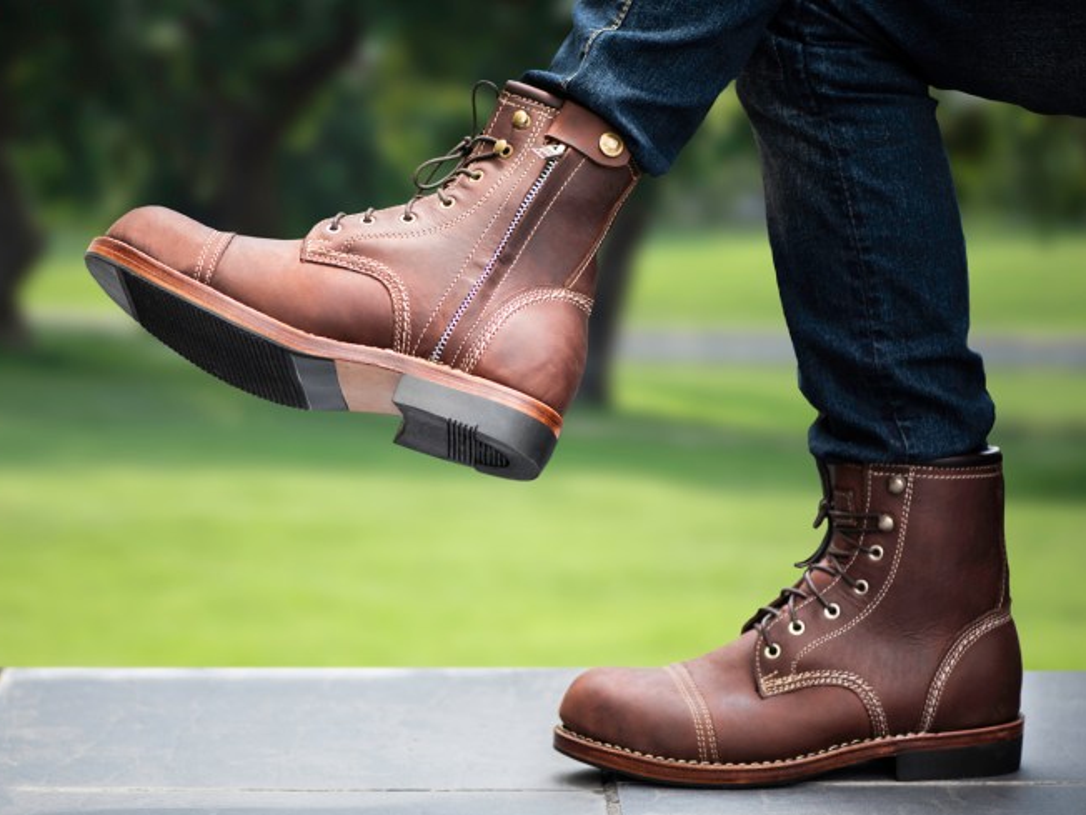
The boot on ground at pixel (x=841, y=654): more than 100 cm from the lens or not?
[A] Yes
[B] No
[A]
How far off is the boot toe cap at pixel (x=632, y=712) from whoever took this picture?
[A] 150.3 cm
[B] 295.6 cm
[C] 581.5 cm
[A]
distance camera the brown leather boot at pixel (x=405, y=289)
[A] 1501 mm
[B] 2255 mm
[A]
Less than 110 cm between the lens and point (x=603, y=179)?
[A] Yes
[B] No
[B]
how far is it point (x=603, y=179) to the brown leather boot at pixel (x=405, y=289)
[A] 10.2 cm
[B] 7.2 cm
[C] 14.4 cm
[C]
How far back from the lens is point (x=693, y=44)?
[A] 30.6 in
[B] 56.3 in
[B]
